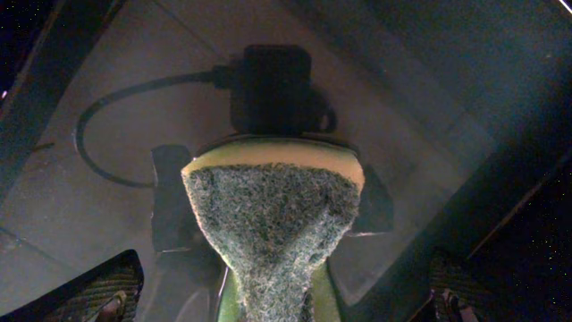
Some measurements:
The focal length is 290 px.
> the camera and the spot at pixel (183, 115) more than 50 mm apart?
yes
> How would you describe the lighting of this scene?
The scene is dimly lit, with dark areas around the edges.
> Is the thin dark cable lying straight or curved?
The cable is lying in a curve.
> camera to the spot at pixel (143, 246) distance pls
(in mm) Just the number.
111
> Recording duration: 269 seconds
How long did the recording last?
269 seconds
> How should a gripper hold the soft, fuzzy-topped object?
Gently, by its opposite sides.
